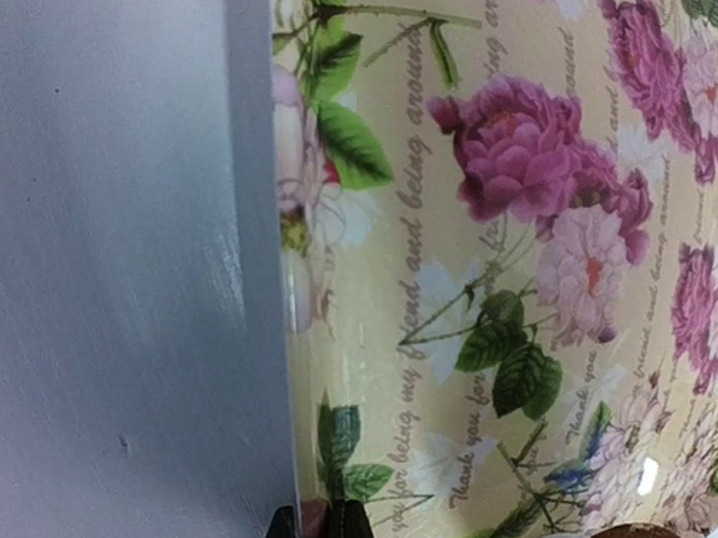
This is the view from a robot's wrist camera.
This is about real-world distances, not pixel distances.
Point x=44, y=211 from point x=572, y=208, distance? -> 10.1 cm
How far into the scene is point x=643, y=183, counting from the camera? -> 10.9 cm
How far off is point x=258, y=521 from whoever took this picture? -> 9.2 cm
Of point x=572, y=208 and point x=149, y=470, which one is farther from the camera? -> Point x=572, y=208
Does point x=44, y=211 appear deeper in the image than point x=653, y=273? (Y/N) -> N
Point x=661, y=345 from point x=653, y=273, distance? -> 2.5 cm
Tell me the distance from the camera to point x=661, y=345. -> 12.8 cm
